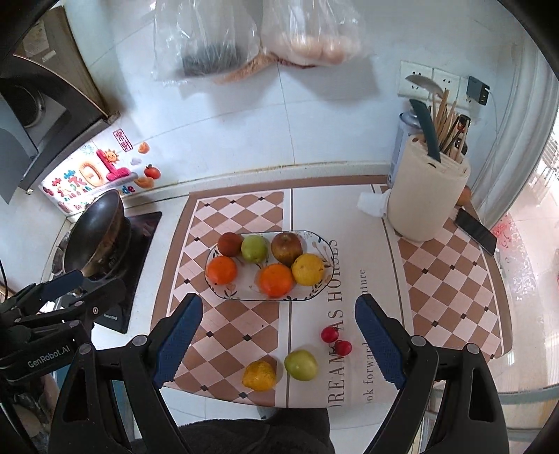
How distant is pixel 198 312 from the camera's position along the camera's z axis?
10.8 cm

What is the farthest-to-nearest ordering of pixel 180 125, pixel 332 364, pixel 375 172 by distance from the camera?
pixel 375 172, pixel 180 125, pixel 332 364

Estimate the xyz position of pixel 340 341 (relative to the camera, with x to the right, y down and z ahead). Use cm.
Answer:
(11.3, 18.9, 34.8)

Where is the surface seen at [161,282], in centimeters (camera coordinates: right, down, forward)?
(-30.1, 11.6, 49.2)

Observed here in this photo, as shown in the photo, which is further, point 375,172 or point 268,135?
point 375,172

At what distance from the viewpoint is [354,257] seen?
44.7 cm

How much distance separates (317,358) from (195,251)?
15.11 inches

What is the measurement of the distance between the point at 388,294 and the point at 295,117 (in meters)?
0.44

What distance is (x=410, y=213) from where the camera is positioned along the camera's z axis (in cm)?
39.2

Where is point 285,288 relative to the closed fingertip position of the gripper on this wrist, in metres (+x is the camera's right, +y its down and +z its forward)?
(0.013, 0.059, 0.262)

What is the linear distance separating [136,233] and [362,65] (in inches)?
31.08

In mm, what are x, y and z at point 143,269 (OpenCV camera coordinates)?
(-384, 93, 525)

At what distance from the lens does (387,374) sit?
6.7 cm

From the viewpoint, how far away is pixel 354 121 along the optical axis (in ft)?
1.46

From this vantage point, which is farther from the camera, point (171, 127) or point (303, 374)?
point (171, 127)

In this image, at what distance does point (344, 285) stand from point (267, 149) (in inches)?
15.17

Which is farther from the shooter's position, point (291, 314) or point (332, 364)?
point (291, 314)

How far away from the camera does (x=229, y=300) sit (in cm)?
44.1

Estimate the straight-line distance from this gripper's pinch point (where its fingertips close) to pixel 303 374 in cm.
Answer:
25.8

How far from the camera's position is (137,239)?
0.59 meters

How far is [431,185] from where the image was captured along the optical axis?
1.020 ft

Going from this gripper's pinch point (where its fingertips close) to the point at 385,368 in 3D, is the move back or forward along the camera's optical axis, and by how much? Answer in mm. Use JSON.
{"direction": "back", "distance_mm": 59}

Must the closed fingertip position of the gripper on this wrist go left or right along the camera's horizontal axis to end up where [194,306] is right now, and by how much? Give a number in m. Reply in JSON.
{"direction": "left", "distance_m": 0.045}

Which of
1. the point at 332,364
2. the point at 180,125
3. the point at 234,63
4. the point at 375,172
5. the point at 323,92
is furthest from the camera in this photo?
the point at 375,172

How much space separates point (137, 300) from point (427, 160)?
2.415ft

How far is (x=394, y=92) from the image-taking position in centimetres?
35.5

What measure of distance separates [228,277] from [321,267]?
0.19 m
